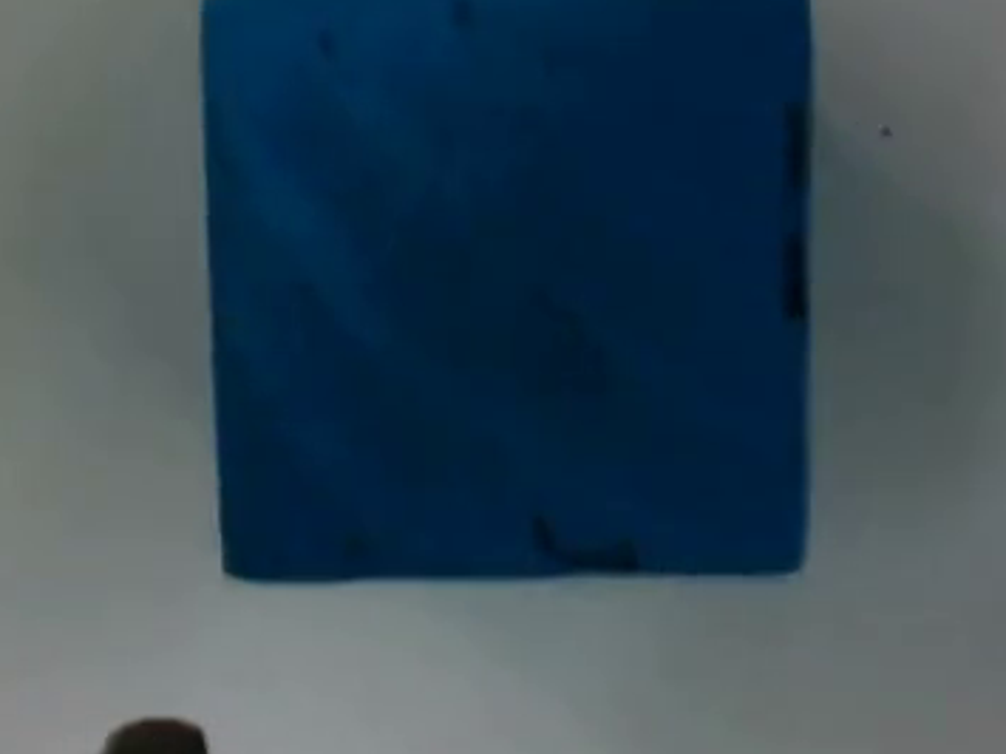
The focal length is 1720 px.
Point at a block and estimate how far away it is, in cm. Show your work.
Pixel: (508, 270)
Edges: (210, 277), (808, 269)
Size in pixels = √((808 - 210)² + (277 - 269)²) = 598 px
Actual size ≈ 5.0 cm
Distance from the camera = focal length × actual size / size in pixels = 1720 × 5.0 / 598 = 14.4 cm
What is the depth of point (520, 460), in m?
0.15
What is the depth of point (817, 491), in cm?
19.4
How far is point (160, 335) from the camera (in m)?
0.19
